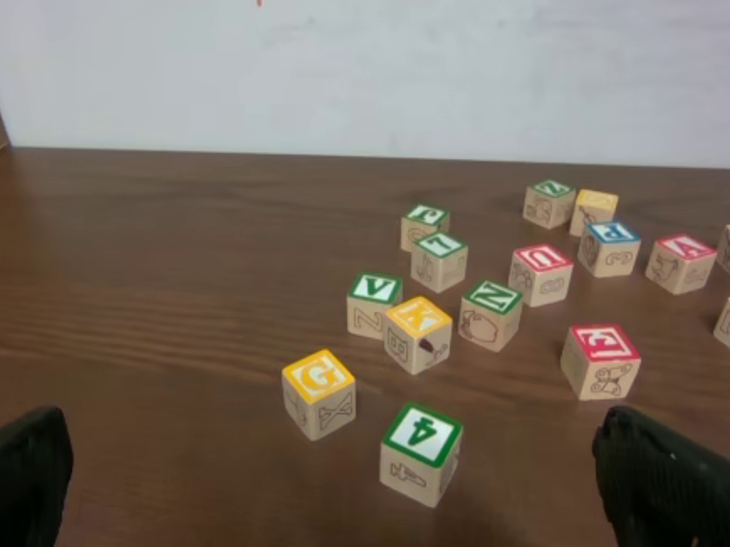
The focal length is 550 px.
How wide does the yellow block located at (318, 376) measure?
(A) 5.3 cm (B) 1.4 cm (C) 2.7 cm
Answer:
C
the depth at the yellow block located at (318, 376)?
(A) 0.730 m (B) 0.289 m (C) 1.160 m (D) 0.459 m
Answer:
B
